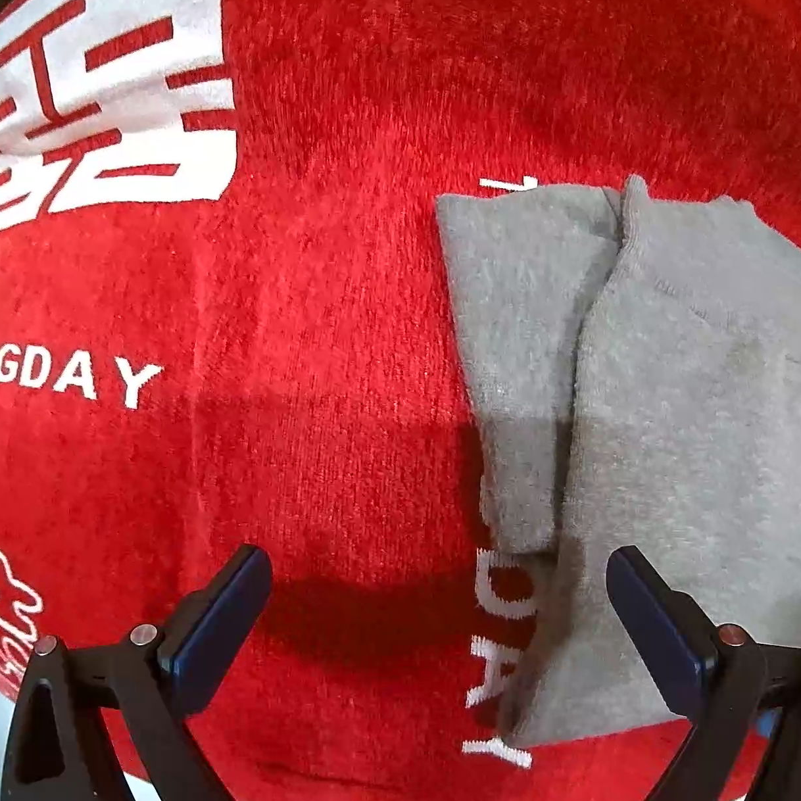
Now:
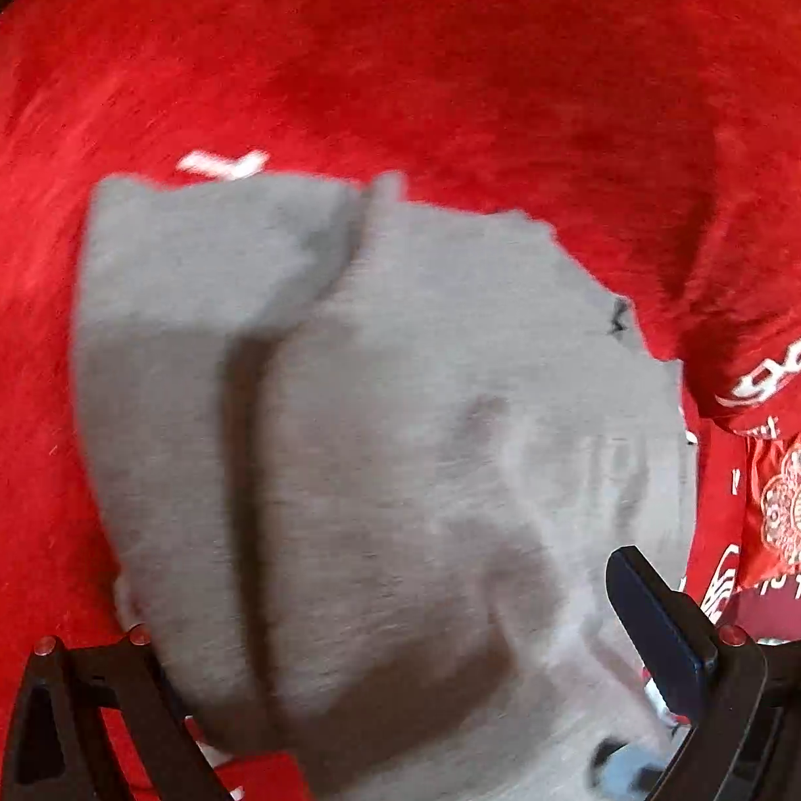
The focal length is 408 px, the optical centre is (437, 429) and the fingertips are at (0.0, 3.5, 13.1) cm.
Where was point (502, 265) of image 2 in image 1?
[729, 240]
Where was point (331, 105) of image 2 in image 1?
[568, 134]
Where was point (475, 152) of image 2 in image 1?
[680, 153]
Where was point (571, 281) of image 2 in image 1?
[782, 250]
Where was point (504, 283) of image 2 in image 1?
[735, 254]
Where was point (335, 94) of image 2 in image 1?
[568, 125]
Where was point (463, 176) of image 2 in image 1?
[679, 174]
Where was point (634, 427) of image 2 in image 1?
out of view
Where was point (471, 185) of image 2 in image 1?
[687, 181]
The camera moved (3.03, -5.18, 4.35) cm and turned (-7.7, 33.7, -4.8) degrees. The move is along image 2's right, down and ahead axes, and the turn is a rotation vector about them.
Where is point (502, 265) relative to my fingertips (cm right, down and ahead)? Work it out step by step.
Match in image 1: (729, 240)
Lens distortion: too large to triangulate
Depth by eye ≈ 19.5 cm
Right of the camera ≈ 3.3 cm
Down from the camera ≈ -8.4 cm
From the fingertips = (right, down, depth) - fingertips = (3.3, -8.4, 19.5) - (0.0, 3.5, 13.1) = (3.3, -11.9, 6.4) cm
Between the fingers? no
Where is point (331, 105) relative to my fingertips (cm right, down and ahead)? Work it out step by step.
Match in image 1: (568, 134)
Lens distortion: too large to triangulate
Depth by eye ≈ 12.8 cm
Right of the camera ≈ -4.5 cm
Down from the camera ≈ -13.8 cm
From the fingertips = (right, down, depth) - fingertips = (-4.5, -13.8, 12.8) - (0.0, 3.5, 13.1) = (-4.5, -17.3, -0.3) cm
Between the fingers? no
